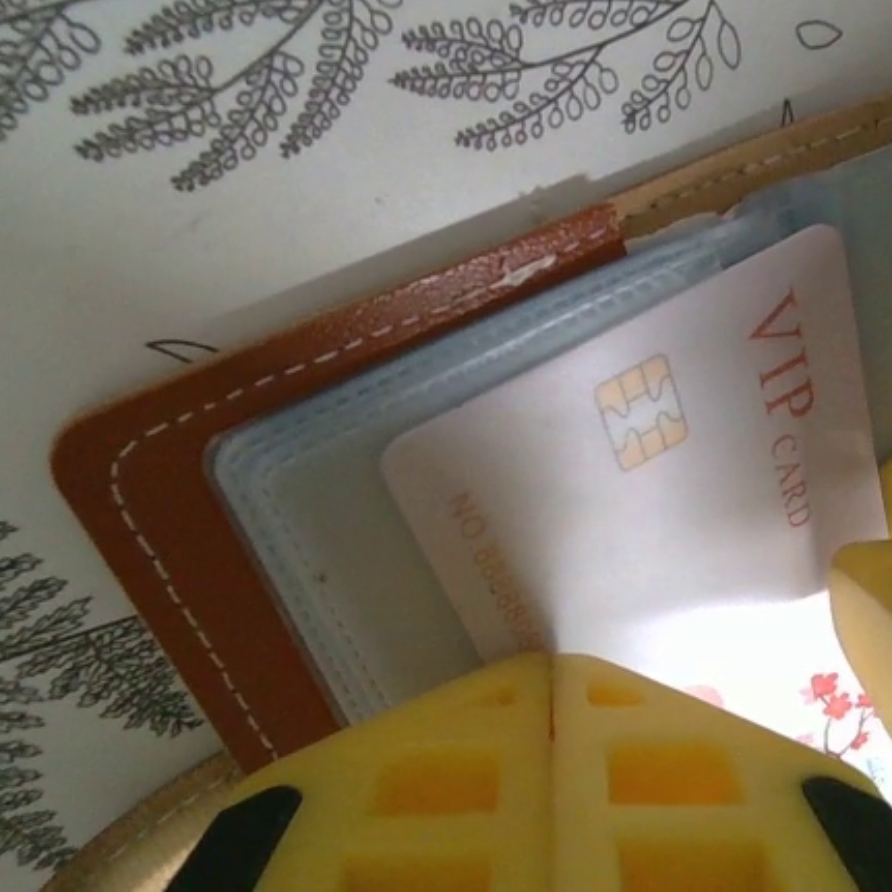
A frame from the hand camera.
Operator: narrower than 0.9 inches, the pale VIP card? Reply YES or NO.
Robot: NO
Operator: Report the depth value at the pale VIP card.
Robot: 3.5 inches
